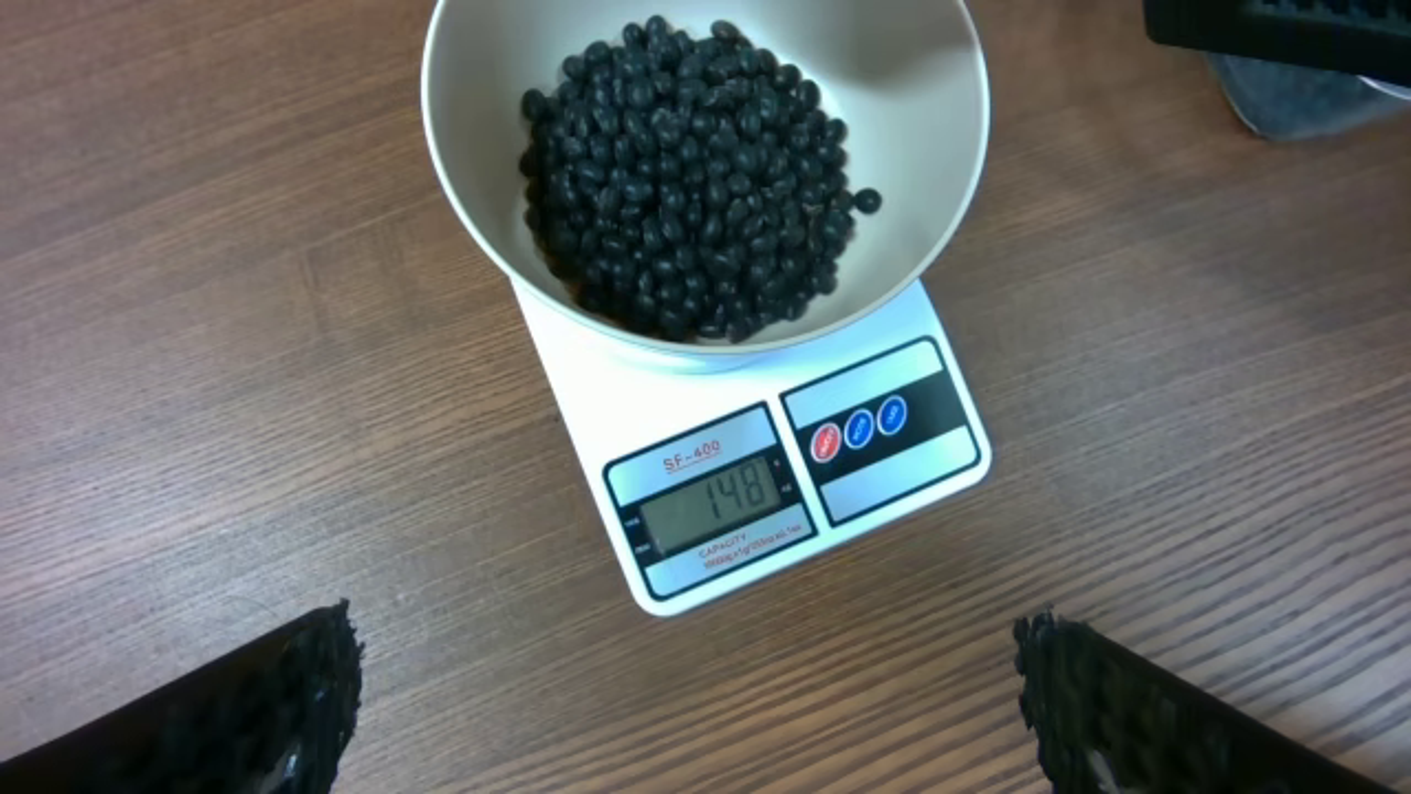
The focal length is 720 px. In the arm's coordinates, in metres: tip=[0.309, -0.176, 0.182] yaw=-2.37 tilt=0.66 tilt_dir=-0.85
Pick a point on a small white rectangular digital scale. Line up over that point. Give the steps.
Small white rectangular digital scale: pixel (757, 462)
Spot straight below the gripper: (683, 584)
Gap right in the image ≈ 0.027 m
Gap up in the image ≈ 0.046 m
Image right, in the arm's axes = (cos(yaw), sin(yaw)) = (cos(-2.37), sin(-2.37)) = (-0.717, -0.697)
Image up, in the arm's axes = (-sin(yaw), cos(yaw)) = (0.697, -0.717)
Move = gap right × image right + gap up × image up = 0.027 × (-0.717, -0.697) + 0.046 × (0.697, -0.717) = (0.013, -0.052) m
New position = tip + move = (0.309, -0.176) + (0.013, -0.052) = (0.322, -0.228) m
Distance to move = √(0.013² + (-0.052)²) = 0.054 m
Lined up before the move (within 0.02 m)? 0.054 ≥ 0.02, so no
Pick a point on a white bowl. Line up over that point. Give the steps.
White bowl: pixel (889, 51)
Spot straight below the gripper: (683, 584)
Gap right in the image ≈ 0.067 m
Gap up in the image ≈ 0.186 m
Image right, in the arm's axes = (cos(yaw), sin(yaw)) = (cos(-2.37), sin(-2.37)) = (-0.717, -0.697)
Image up, in the arm's axes = (-sin(yaw), cos(yaw)) = (0.697, -0.717)
Move = gap right × image right + gap up × image up = 0.067 × (-0.717, -0.697) + 0.186 × (0.697, -0.717) = (0.082, -0.180) m
New position = tip + move = (0.309, -0.176) + (0.082, -0.180) = (0.391, -0.356) m
Distance to move = √(0.082² + (-0.180)²) = 0.198 m
Lined up before the move (within 0.02 m)? 0.198 ≥ 0.02, so no
